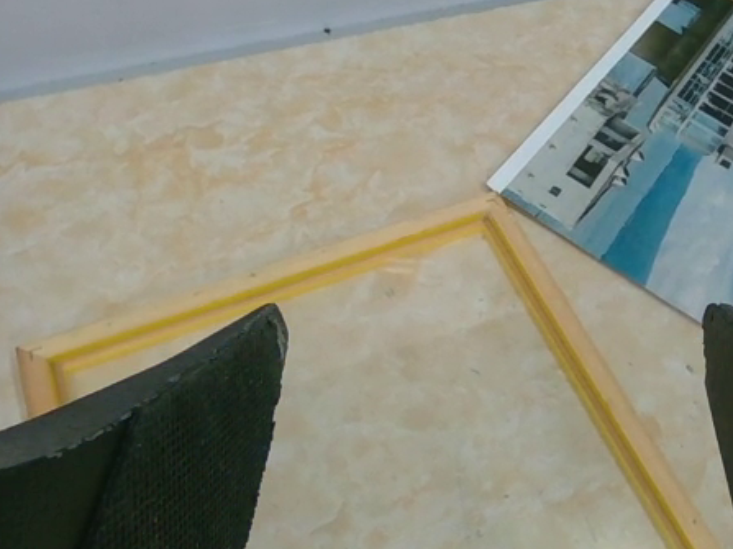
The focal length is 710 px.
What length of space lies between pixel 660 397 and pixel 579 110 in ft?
0.885

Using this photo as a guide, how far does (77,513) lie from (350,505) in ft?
1.240

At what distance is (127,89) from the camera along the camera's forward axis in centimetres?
61.1

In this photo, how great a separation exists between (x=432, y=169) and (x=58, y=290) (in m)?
0.279

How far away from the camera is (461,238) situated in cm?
53.9

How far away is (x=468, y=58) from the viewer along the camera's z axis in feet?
2.108

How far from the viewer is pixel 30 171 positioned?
22.35 inches

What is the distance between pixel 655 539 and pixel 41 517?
43.3 centimetres

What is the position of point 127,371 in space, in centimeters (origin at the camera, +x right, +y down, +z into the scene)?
(-14.8, 6.0, 48.6)

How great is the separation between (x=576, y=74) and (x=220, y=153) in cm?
32.7

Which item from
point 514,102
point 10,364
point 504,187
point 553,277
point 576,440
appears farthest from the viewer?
point 514,102

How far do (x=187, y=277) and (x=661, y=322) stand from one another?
0.343m

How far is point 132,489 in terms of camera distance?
9.3cm

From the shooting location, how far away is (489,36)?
0.660 m

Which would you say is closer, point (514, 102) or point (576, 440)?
point (576, 440)

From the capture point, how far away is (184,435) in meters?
0.106

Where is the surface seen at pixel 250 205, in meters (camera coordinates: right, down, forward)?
(-0.084, -0.052, 0.553)

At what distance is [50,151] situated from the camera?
577mm

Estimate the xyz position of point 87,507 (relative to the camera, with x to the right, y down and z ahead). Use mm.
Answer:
(-29, 25, 84)

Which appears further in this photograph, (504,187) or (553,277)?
(504,187)

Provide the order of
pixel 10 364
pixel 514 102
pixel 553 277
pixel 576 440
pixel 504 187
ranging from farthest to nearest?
pixel 514 102, pixel 504 187, pixel 553 277, pixel 10 364, pixel 576 440

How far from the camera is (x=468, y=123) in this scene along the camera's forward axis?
602 millimetres

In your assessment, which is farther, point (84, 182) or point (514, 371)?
point (84, 182)
